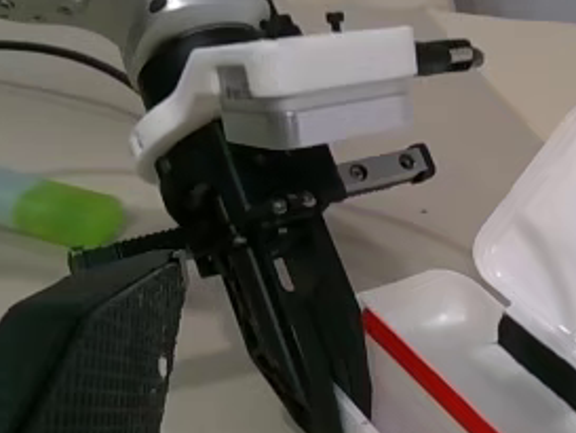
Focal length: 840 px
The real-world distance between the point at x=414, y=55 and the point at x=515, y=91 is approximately 36.4 cm.
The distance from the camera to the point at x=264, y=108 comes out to 21.0 cm.
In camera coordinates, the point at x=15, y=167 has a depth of 39.2 cm.
